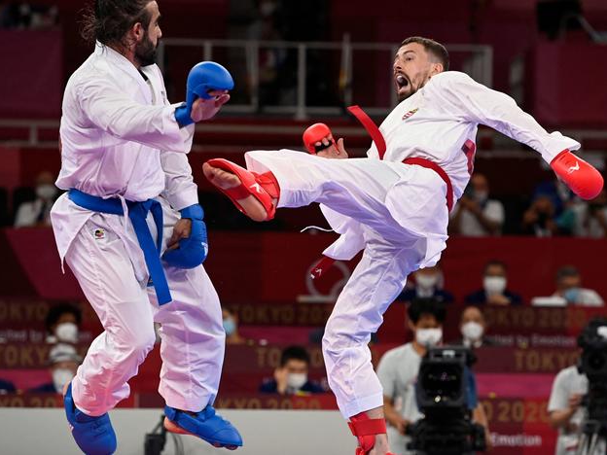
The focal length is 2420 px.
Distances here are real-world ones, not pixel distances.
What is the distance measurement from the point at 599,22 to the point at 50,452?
1591 centimetres

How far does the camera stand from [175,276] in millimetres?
9174

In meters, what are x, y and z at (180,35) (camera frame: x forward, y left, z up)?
(25.85, 1.32, 2.06)

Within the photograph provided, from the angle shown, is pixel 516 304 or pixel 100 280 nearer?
pixel 100 280

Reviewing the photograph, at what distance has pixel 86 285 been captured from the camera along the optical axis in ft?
29.1

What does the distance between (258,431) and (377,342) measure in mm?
5405

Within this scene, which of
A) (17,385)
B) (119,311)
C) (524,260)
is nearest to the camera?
(119,311)

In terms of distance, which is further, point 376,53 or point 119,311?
point 376,53

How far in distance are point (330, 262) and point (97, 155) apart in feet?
5.81

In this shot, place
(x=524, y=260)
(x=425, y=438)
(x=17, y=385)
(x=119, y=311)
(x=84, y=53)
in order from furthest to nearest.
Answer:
(x=84, y=53) → (x=524, y=260) → (x=17, y=385) → (x=425, y=438) → (x=119, y=311)

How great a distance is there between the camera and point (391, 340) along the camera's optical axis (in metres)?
17.7

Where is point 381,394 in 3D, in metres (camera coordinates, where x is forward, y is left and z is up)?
(9.68, -0.31, -0.67)

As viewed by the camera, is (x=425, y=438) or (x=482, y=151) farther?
(x=482, y=151)

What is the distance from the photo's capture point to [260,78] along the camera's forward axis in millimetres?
22704

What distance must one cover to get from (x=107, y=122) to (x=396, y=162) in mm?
1618

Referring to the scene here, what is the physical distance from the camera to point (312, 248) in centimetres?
1903

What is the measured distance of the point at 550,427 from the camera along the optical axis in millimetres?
14025

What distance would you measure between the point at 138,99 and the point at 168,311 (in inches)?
35.1

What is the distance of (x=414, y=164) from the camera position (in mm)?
9447

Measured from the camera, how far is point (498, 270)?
18.7 metres

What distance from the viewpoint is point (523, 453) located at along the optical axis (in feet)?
45.3

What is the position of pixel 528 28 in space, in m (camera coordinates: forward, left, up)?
(26.35, -2.46, 2.17)

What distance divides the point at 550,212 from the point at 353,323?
11040mm
